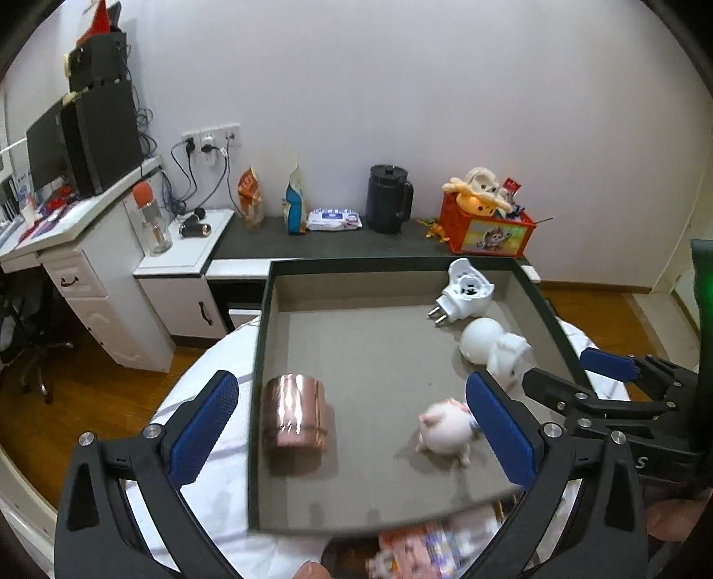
<question>Camera-to-spot at pixel (x=551, y=209) range, in centimetres?</question>
<answer>Seen from the camera, the spot at pixel (x=551, y=209) lies at a depth of 103.2 cm.</answer>
<question>For my depth test, please say which of the copper-coloured cup at (x=293, y=417) and the dark-rimmed tray at (x=260, y=356) is the farther object.</question>
<answer>Out of the copper-coloured cup at (x=293, y=417) and the dark-rimmed tray at (x=260, y=356), the one further from the camera is the dark-rimmed tray.</answer>
<question>Identify the one closer to the camera: the spot at pixel (x=219, y=83) or the white figurine at (x=497, y=348).</question>
<answer>Between the spot at pixel (x=219, y=83) and the white figurine at (x=497, y=348), the lens is nearest to the white figurine at (x=497, y=348).</answer>
<question>Depth estimate for the spot at pixel (x=447, y=144), please. (in centimetres)</question>
<answer>Relative to the camera, the spot at pixel (x=447, y=144) sits at a depth of 87.1 cm.</answer>
<question>Distance from camera: which is greater, the spot at pixel (x=389, y=305) or the spot at pixel (x=287, y=511)?</question>
<answer>Comparing how far the spot at pixel (x=389, y=305) and the spot at pixel (x=287, y=511) are from the camera, the farther is the spot at pixel (x=389, y=305).</answer>
